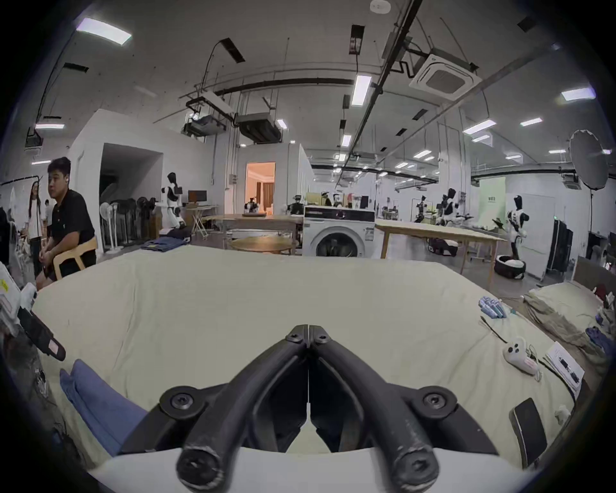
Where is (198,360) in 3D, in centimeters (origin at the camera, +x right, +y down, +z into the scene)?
(-20.7, 21.6, 26.1)

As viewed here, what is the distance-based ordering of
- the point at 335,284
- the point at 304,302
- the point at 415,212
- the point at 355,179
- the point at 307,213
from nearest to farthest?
1. the point at 304,302
2. the point at 335,284
3. the point at 307,213
4. the point at 415,212
5. the point at 355,179

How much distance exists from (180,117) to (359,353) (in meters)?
7.41

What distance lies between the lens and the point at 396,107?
530.1 centimetres

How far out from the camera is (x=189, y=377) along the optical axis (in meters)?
0.22

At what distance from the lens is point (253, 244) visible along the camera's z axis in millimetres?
1852

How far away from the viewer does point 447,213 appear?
3.30m

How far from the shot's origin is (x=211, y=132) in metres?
4.81

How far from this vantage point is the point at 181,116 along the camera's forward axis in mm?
4128

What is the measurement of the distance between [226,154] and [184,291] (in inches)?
246.68

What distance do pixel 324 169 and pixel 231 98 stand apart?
15.983 feet

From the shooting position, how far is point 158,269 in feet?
2.09

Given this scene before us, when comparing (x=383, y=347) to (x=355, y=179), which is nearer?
(x=383, y=347)

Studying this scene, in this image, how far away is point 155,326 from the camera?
0.32 m

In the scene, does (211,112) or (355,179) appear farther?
(355,179)

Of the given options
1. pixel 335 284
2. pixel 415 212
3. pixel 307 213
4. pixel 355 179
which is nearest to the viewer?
pixel 335 284

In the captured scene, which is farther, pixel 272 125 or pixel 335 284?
pixel 272 125

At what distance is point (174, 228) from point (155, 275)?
329.4 cm

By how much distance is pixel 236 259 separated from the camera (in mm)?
911

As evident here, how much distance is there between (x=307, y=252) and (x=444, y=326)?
1.21m

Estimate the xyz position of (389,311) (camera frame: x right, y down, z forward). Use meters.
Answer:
(0.239, 0.190, 0.478)

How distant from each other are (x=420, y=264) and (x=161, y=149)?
19.143ft

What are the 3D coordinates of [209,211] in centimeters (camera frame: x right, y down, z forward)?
(-325.3, -117.1, 544.7)
